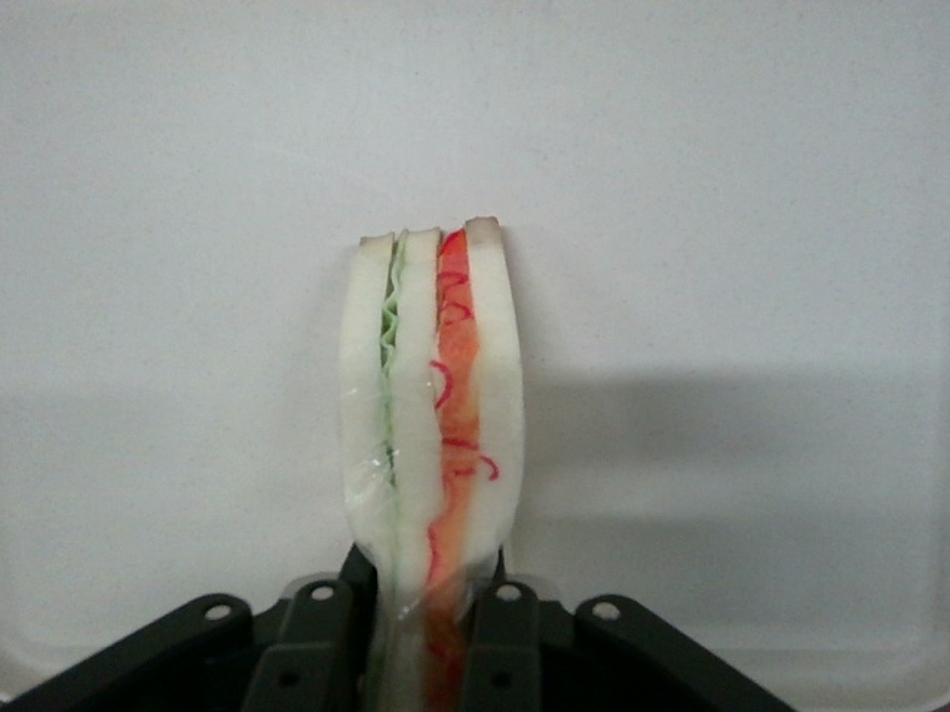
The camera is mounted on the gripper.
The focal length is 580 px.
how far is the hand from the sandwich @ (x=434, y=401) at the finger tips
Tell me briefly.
The sandwich @ (x=434, y=401) lies roughly 50 mm from the fingertips.
